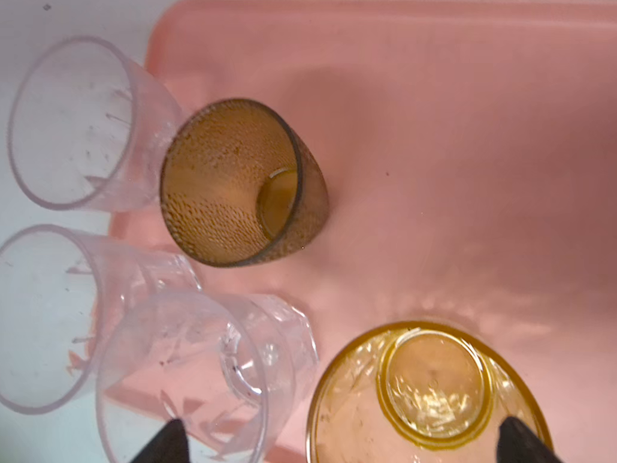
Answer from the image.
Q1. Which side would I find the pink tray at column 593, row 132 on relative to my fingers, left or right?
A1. I'd say right.

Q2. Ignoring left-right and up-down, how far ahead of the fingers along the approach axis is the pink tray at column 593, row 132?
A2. Roughly 14.6 cm.

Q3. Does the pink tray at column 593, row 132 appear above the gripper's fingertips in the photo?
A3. Yes.

